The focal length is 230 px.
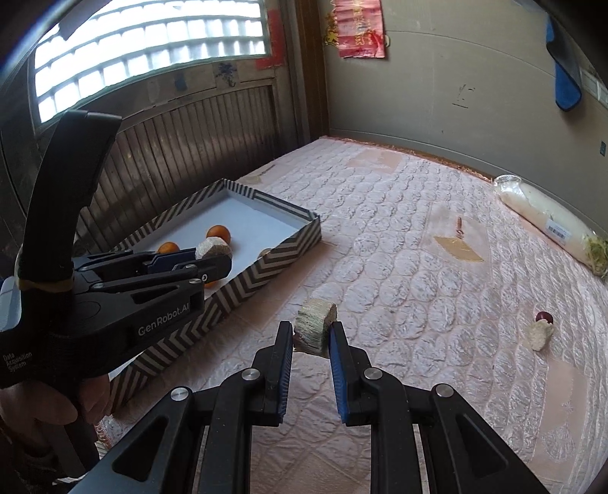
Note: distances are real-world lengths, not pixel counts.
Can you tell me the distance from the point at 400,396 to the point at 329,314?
0.201ft

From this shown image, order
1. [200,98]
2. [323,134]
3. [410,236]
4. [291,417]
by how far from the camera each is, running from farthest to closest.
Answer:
[323,134] → [200,98] → [410,236] → [291,417]

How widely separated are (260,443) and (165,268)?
148 mm

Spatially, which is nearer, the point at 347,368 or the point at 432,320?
the point at 347,368

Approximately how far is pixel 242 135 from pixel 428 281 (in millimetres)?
572

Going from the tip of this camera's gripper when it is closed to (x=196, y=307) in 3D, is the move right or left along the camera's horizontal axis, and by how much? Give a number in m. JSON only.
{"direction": "left", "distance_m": 0.059}

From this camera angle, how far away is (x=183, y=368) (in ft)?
0.590

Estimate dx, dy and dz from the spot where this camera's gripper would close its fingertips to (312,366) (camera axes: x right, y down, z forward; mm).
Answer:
(5, 41, 48)

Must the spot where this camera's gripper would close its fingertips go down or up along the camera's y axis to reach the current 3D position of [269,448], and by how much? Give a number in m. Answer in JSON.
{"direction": "down", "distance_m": 0.093}

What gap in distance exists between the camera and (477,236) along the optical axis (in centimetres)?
27.1

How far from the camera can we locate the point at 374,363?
174 millimetres

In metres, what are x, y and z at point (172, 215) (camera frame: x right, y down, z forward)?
(-0.214, -0.088, 0.327)

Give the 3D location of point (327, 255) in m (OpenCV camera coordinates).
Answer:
(0.025, -0.016, 0.264)

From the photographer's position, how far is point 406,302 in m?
0.212

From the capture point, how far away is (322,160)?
0.481m

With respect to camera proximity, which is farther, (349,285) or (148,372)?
(349,285)

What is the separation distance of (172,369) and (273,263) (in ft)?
0.479

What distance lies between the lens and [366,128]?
68.8cm

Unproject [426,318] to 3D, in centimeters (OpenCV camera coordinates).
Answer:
(11.4, 4.6, 19.7)

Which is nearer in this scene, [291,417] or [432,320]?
[291,417]

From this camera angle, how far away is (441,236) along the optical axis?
273mm

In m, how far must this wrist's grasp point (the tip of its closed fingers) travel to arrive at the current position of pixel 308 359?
0.064

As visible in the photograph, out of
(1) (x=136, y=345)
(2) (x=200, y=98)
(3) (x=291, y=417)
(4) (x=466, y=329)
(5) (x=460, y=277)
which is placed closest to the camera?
(1) (x=136, y=345)

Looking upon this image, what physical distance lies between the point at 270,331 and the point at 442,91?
0.774 meters

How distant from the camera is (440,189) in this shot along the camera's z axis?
0.366 m

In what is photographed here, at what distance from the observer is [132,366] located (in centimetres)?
14.7

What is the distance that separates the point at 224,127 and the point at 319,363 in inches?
22.33
